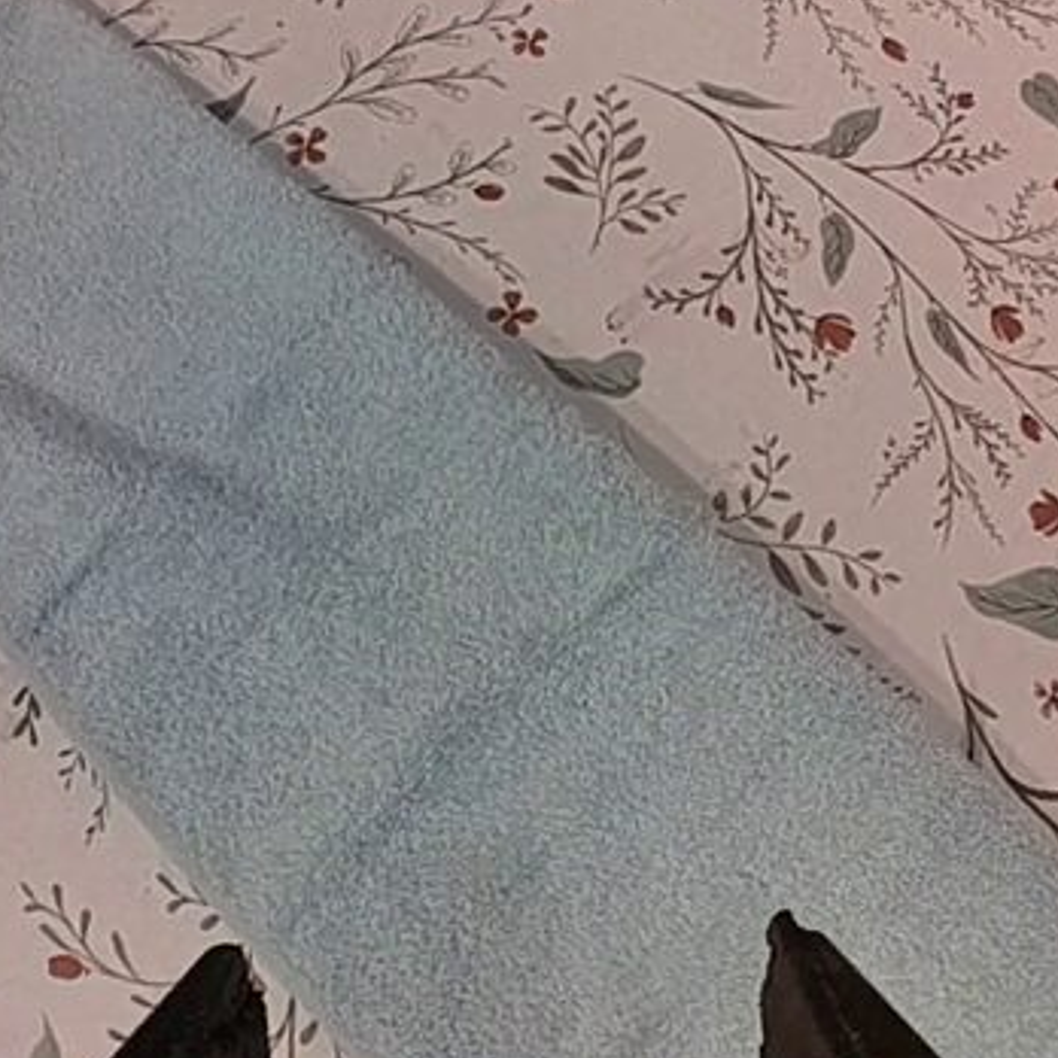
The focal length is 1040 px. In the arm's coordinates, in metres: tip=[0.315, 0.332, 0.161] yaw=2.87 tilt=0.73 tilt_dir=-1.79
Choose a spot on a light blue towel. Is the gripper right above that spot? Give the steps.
Light blue towel: at (500, 755)
Spot straight below the gripper: (545, 855)
Gap right in the image ≈ -0.010 m
Gap up in the image ≈ 0.025 m
Image right, in the arm's axes = (cos(yaw), sin(yaw)) = (cos(2.87), sin(2.87)) = (-0.963, 0.268)
Image up, in the arm's axes = (-sin(yaw), cos(yaw)) = (-0.268, -0.963)
Move = gap right · image right + gap up · image up = -0.010 · (-0.963, 0.268) + 0.025 · (-0.268, -0.963) = (0.003, -0.027) m
New position = tip + move = (0.315, 0.332) + (0.003, -0.027) = (0.318, 0.305) m
Distance to move = √(0.003² + (-0.027)²) = 0.027 m
Lined up (within 0.02 m)? 0.027 ≥ 0.02, so no
